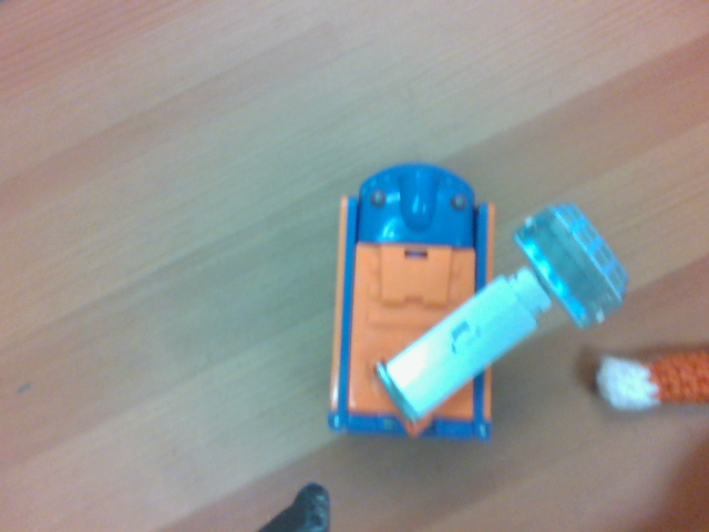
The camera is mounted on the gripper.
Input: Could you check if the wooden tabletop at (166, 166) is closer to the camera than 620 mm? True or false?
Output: True
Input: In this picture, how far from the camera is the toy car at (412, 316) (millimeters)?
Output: 200 mm
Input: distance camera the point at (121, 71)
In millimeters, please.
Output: 264 mm
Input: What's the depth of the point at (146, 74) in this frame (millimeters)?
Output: 264 mm
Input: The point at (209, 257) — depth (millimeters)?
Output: 255 mm
